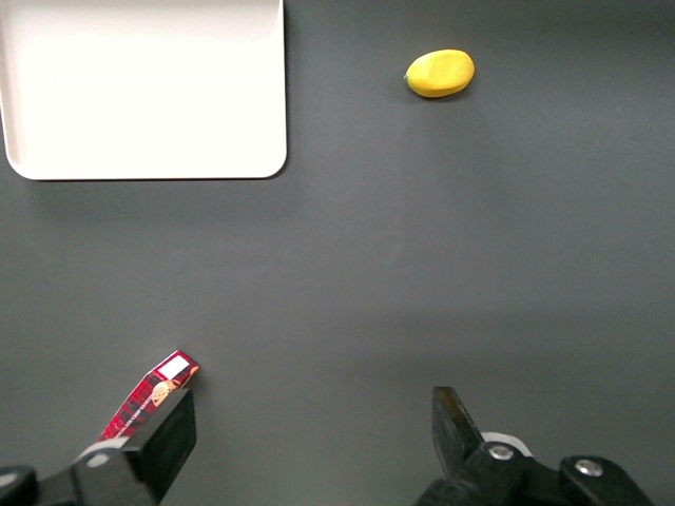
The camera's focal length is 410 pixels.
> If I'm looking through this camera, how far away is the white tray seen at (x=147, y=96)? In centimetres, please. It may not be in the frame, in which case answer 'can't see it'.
Approx. 54.5 centimetres.
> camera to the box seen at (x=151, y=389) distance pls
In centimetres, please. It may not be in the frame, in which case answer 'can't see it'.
Approx. 52.3 centimetres.
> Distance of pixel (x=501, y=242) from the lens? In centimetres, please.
Approx. 57.2 centimetres.
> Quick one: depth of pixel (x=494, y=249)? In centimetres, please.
Approx. 57.3 centimetres.
